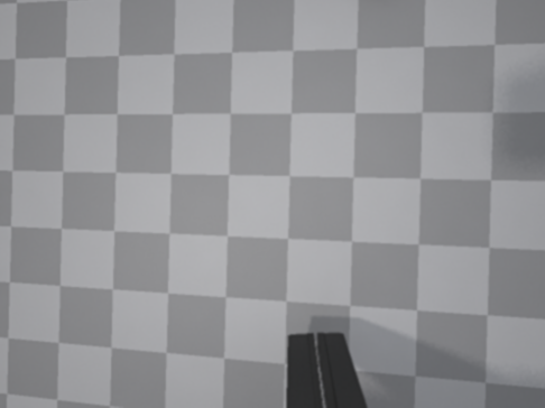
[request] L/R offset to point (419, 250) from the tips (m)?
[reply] right 0.036m
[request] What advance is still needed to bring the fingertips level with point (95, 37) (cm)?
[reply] approximately 6.3cm
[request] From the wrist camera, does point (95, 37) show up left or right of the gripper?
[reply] left
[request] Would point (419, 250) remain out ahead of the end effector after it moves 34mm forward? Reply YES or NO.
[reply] NO
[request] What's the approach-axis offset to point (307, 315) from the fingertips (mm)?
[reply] approximately 11mm
